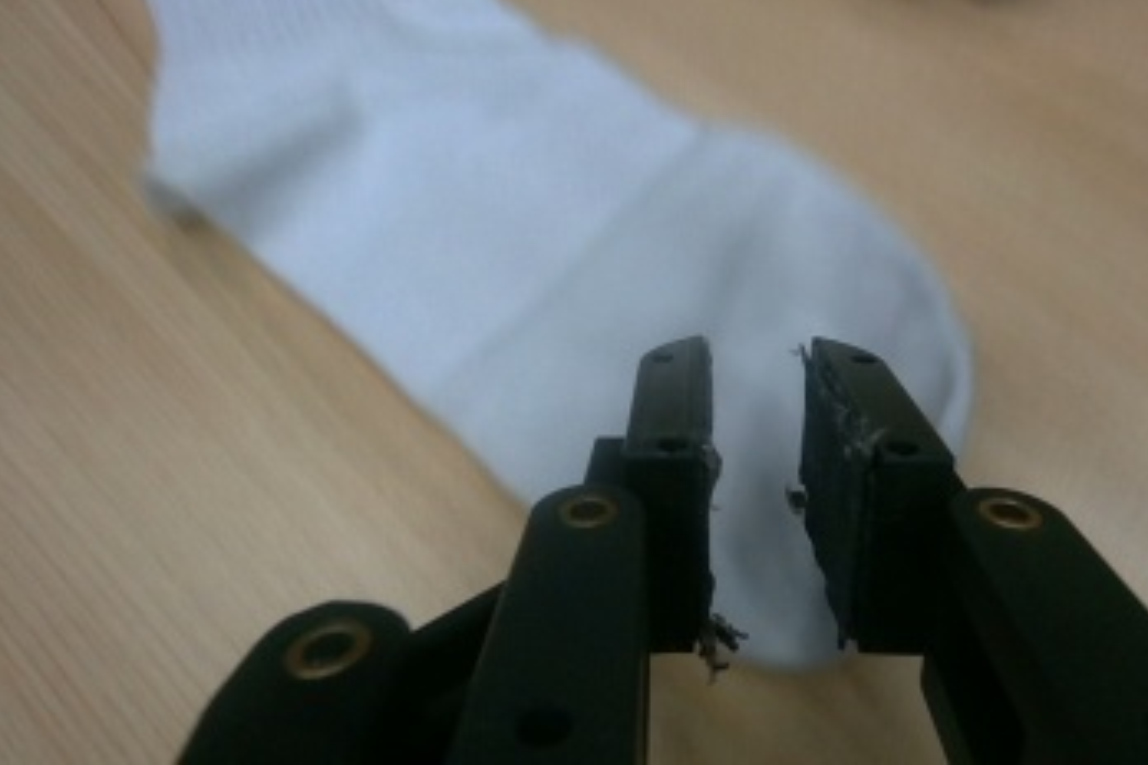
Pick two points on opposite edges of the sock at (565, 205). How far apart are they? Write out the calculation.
True span ≈ 8.1 cm
Edge pixels: (426, 403), (645, 93)
Apparent span = √((645 − 426)² + (403 − 93)²) = 380 px
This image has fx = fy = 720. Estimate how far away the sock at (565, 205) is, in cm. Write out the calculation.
Depth = focal length × true span / apparent span = 720 × 8.1 / 380 = 15.3 cm
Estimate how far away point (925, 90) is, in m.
0.159
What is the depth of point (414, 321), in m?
0.140
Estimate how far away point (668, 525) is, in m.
0.078
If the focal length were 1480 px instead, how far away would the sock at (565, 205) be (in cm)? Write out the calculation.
Depth = focal length × true span / apparent span = 1480 × 8.1 / 380 = 31.5 cm
